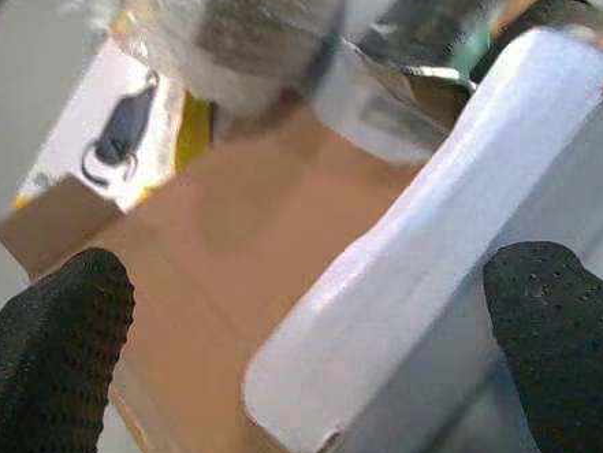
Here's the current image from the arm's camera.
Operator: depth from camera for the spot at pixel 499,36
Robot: 15.2 cm
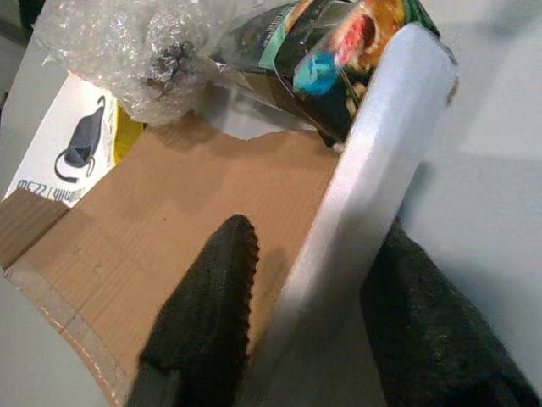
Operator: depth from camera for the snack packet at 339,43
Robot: 9.5 cm
